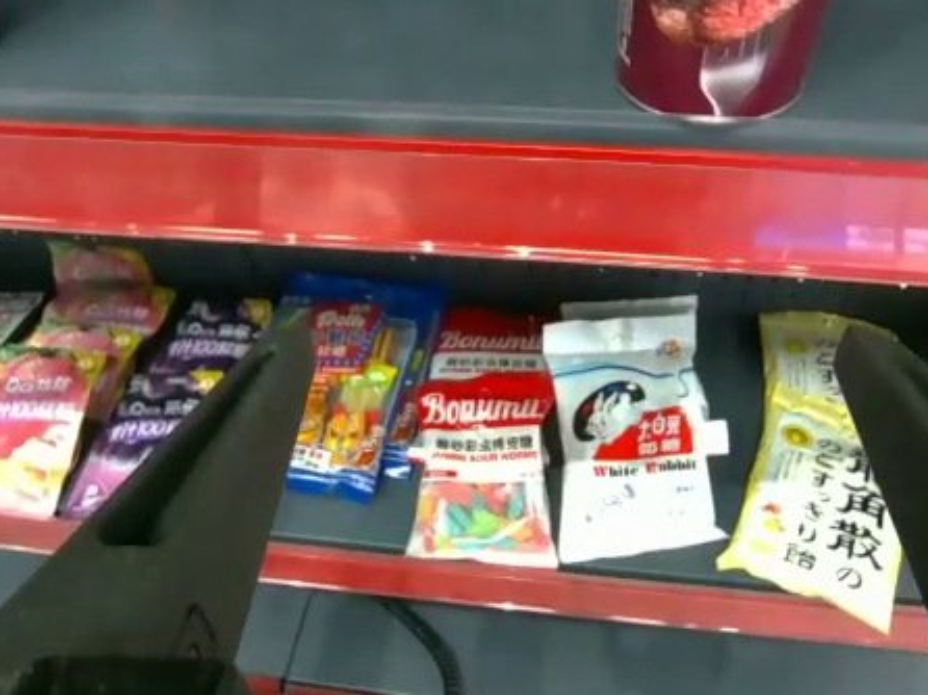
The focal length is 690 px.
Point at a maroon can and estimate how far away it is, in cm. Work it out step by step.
Pixel: (720, 46)
Edges: (619, 58), (808, 58)
Span in pixels = 808 - 619 = 189 px
Real span ≈ 5.9 cm
Depth = focal length × real span / span in pixels = 690 × 5.9 / 189 = 21.5 cm
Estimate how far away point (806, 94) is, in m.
0.230
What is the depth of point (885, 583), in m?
0.533
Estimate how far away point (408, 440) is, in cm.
63.3
